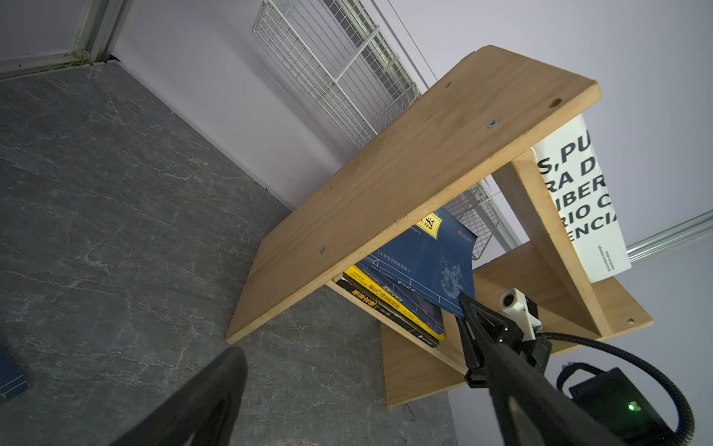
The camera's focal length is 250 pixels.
Would it be wrong to deny that the yellow book at (352, 271) is to the left of the thick white book at (568, 164), from the camera's perspective? Answer: Yes
Numbering them 1 and 2 from the right in this photo, which gets number 1, the thick white book at (568, 164) or the navy book at (424, 259)? Answer: The thick white book
With the picture turned half a revolution, where would the gripper lie relative to the navy book at (424, 259), right or left? Answer: Right
With focus locked on the thick white book at (568, 164), does the navy book at (424, 259) sit in front of the focus or behind the focus? Answer: Behind the focus
After a quarter turn clockwise of the image, which of the yellow book at (352, 271) or the thick white book at (568, 164) lies closer to the right edge? Answer: The thick white book
